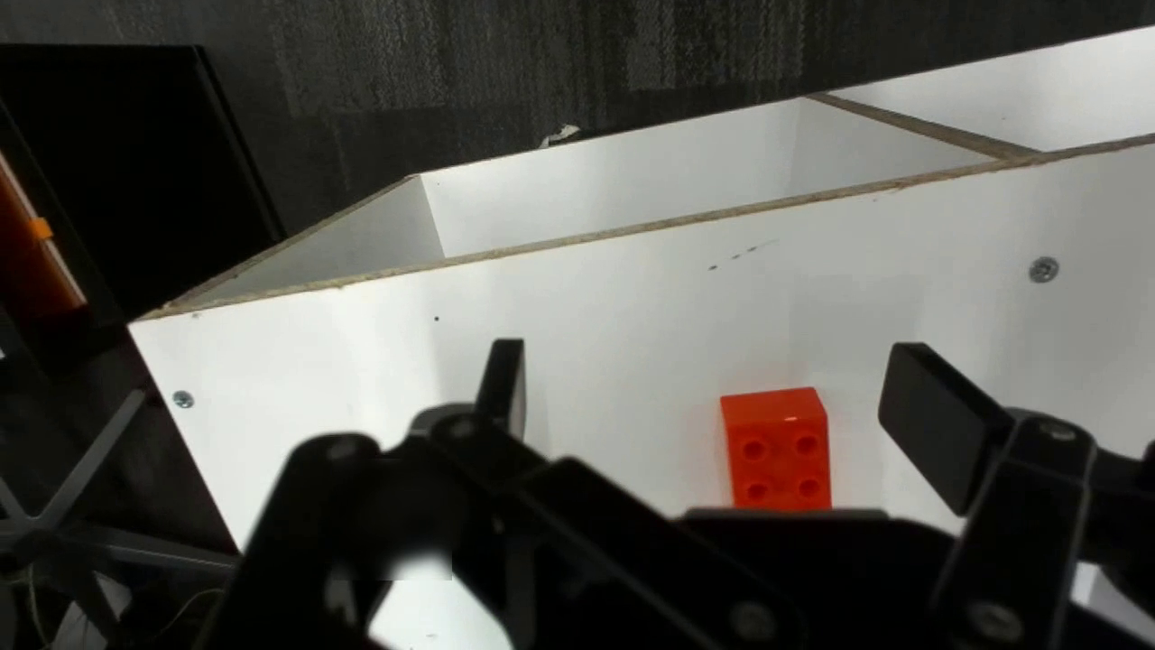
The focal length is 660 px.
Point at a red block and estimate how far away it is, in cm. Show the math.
Pixel: (779, 448)
Endpoints: (727, 457), (828, 446)
Apparent span = √((828 - 727)² + (457 - 446)²) = 102 px
Real span ≈ 3.2 cm
Distance from the camera = focal length · real span / apparent span = 660 · 3.2 / 102 = 20.7 cm
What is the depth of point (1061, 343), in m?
0.211
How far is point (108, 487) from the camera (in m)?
1.431
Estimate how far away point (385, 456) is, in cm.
11.2
